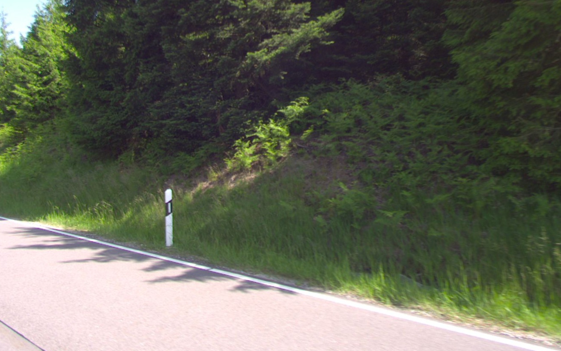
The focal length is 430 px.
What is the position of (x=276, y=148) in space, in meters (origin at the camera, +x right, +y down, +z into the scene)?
(-0.14, -0.70, 11.29)

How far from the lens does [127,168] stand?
14661 mm

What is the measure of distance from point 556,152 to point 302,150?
17.0 feet

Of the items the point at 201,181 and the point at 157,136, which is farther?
the point at 157,136

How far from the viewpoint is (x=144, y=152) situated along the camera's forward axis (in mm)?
14832

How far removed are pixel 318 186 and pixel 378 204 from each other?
1.59m

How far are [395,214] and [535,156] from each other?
231 cm

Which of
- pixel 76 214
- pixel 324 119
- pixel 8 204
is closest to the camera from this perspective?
pixel 324 119

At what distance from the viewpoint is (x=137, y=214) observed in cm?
1135

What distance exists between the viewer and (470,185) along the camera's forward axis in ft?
24.3

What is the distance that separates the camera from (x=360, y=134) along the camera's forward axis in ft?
34.6

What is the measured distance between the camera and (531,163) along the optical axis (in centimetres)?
698

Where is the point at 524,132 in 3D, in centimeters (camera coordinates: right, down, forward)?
(380, -66, 706)

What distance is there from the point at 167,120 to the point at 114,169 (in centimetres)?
291

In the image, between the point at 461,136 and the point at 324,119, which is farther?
the point at 324,119

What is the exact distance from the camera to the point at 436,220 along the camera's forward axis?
24.1ft

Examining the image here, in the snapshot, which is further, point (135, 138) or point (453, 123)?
point (135, 138)

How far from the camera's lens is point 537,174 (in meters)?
7.00

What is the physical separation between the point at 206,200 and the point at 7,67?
33959mm

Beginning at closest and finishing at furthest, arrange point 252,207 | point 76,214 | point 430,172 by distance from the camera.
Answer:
point 430,172 → point 252,207 → point 76,214

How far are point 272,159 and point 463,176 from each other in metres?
4.83

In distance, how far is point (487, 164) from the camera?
801 cm

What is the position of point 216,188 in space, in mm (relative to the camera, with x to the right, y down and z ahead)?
(-1696, 324, 11080)
